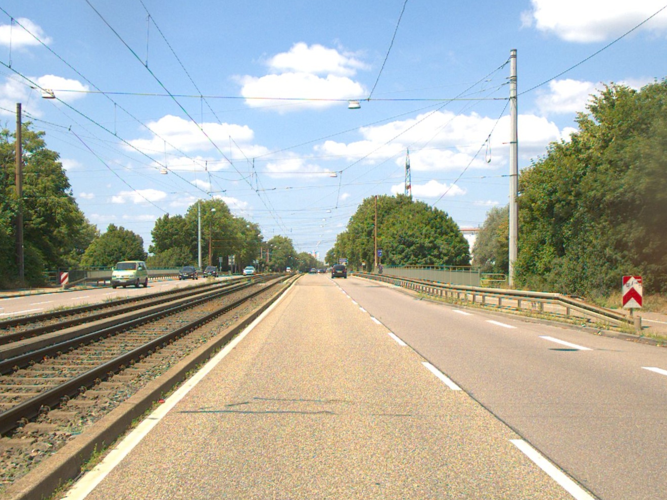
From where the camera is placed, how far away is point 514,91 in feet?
141

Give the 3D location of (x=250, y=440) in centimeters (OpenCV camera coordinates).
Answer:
(-72, 157, 703)

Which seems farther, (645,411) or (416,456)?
(645,411)

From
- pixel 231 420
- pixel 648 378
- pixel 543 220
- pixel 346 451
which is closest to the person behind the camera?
pixel 346 451

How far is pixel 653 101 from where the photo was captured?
3057 cm

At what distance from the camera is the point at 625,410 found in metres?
8.80

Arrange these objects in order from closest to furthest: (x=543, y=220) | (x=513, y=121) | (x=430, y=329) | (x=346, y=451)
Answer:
(x=346, y=451) → (x=430, y=329) → (x=543, y=220) → (x=513, y=121)

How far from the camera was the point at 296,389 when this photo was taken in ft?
32.0

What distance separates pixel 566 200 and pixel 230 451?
96.4 feet

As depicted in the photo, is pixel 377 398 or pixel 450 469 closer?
pixel 450 469

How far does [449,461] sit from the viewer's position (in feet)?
20.7

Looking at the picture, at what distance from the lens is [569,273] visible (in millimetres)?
32517

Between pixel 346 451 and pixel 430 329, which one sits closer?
pixel 346 451

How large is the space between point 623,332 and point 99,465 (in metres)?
16.2

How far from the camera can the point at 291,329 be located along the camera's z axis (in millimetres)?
19065

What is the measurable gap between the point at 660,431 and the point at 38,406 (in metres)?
6.04

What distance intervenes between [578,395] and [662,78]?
27435mm

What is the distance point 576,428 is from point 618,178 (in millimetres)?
24605

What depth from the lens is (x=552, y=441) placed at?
7.16 metres

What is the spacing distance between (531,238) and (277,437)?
111 feet

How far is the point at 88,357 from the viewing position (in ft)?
42.8

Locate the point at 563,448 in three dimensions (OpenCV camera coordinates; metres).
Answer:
(1.93, 1.59, 6.86)

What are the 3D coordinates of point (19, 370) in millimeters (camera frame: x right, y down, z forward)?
(-4412, 1625, 11409)
